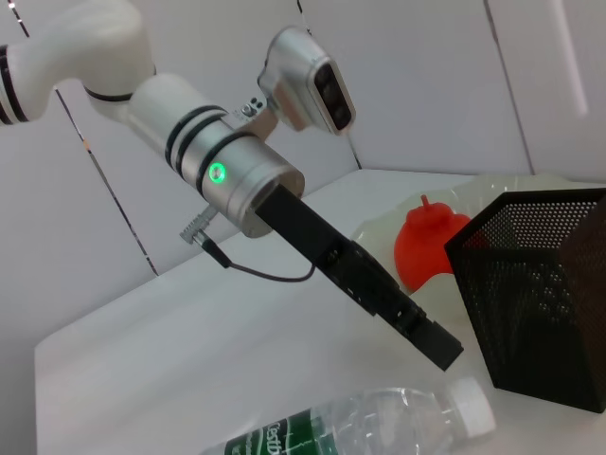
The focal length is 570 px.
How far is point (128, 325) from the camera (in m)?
0.765
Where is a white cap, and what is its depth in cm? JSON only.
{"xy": [466, 392], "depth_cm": 33.8}
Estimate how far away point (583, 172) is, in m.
0.615
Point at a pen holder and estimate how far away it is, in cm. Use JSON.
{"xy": [526, 260], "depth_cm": 31.9}
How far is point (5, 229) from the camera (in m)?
0.819
